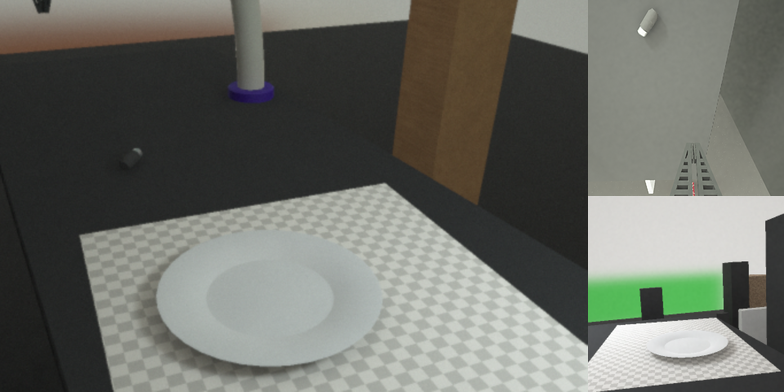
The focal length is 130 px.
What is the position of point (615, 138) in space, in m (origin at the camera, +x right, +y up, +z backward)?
(-0.236, -0.136, -0.430)

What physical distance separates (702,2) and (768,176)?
730 mm

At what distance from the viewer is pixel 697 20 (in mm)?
250

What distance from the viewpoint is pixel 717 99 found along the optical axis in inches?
14.02

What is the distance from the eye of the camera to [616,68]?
0.978 ft

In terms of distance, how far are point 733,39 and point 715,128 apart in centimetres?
102.4

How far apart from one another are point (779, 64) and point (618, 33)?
0.589 meters

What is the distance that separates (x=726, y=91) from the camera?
1.115 metres

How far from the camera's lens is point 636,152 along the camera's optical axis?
0.475 meters

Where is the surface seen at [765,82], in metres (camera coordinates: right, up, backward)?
(0.383, 0.071, -0.613)

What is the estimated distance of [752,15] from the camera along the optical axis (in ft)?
2.430

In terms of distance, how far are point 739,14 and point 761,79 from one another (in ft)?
1.817

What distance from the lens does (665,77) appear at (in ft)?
1.029

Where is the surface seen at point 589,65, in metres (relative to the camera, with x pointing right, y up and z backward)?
(-0.218, 0.073, -0.292)

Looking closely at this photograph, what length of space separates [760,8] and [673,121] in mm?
736

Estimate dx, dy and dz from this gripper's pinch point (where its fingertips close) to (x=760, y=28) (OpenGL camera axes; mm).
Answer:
(378, 408, -519)

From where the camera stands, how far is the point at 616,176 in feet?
1.862

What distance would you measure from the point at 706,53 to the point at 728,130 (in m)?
1.521

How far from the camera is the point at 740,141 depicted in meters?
1.766
